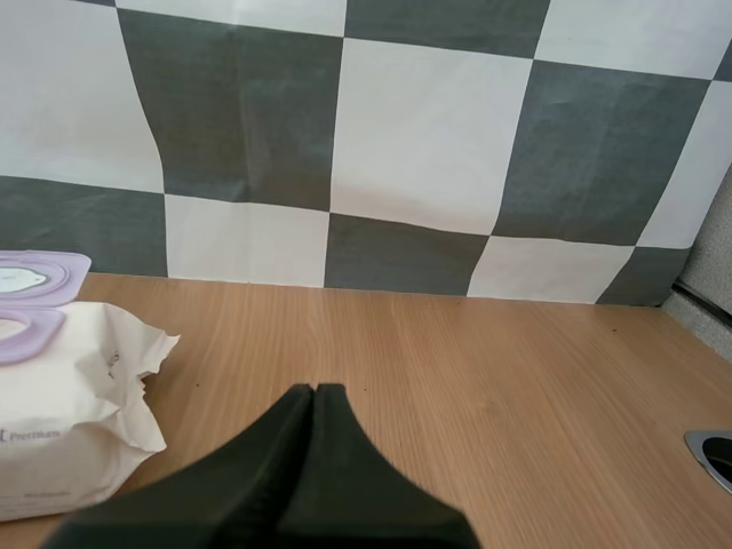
Find the distance between point (467, 435) and the camera. Approximately 31.5 cm
What is the distance between the camera and point (233, 260)? Approximately 44.7 cm
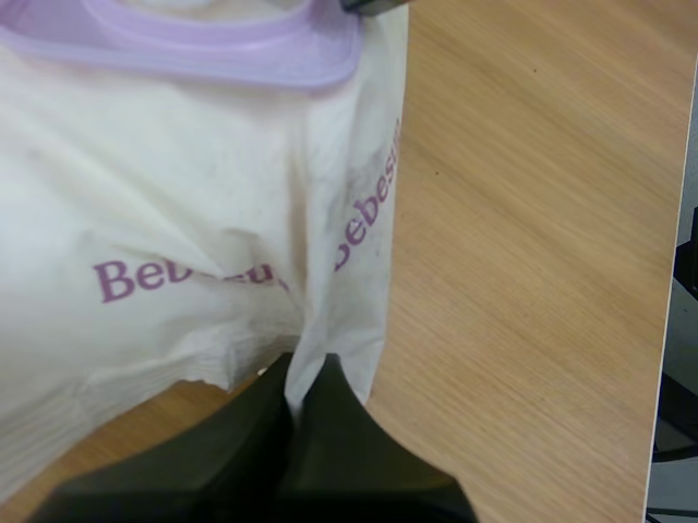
Find the distance between point (444, 396) and the camera. Approximately 15.8 cm
What is the distance between the camera and point (558, 23)? Approximately 33.0 cm
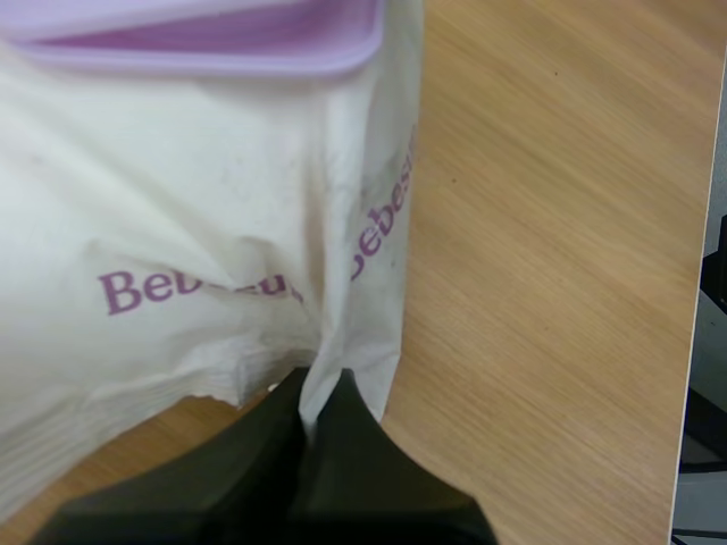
Find the distance between point (300, 435) and the camera. Approximately 8.7 cm
What is the distance between the camera and point (527, 194)? Approximately 22.3 cm
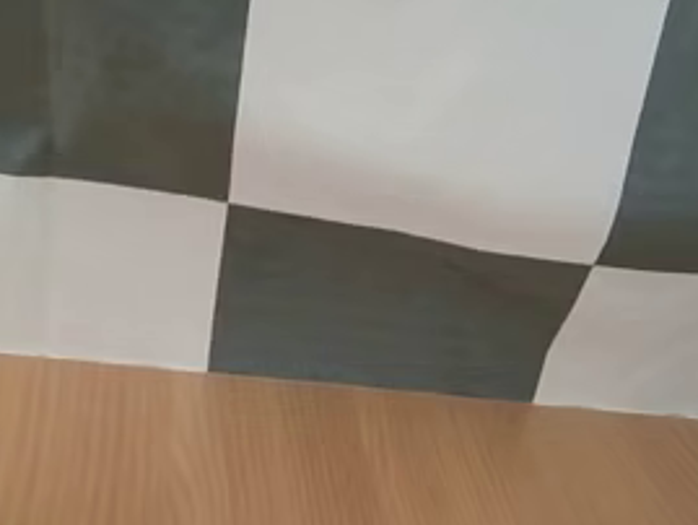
Find the distance between point (421, 211) and the camera. Approximately 43.1 cm
What is the distance between the camera and point (156, 424)? Approximately 41.8 cm
